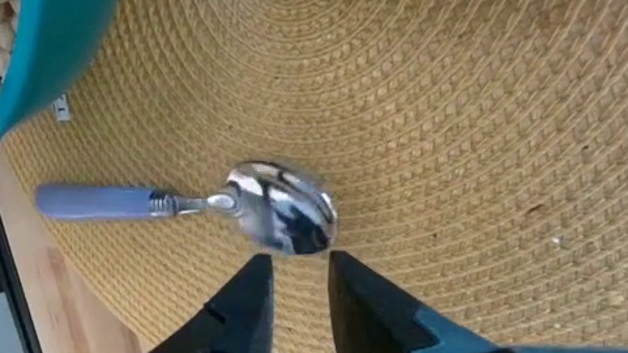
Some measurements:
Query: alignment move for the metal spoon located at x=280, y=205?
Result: Left: 0.4 cm and up: 0.2 cm
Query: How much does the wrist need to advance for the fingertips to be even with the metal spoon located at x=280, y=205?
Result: 4.2 cm
